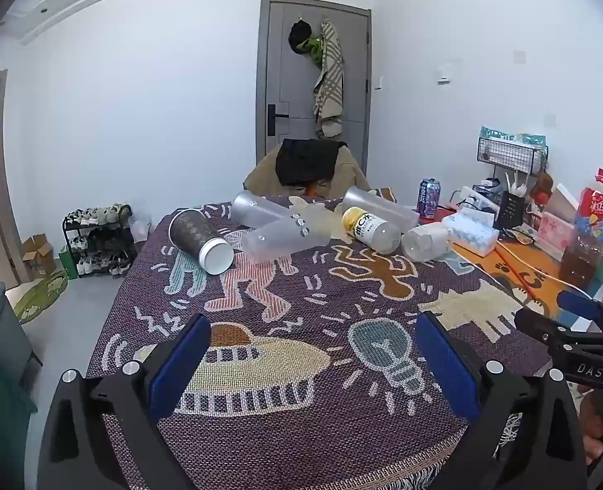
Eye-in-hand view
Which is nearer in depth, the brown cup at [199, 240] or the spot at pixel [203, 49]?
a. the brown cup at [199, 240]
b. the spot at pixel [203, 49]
a
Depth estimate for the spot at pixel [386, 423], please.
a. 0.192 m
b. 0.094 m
a
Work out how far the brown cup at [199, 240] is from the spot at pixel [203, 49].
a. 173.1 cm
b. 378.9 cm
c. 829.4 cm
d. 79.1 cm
a
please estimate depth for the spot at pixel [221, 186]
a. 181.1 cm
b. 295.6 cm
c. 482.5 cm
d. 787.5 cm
a
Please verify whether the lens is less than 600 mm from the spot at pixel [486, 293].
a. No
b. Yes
b
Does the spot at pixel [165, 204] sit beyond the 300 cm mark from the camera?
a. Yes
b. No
b
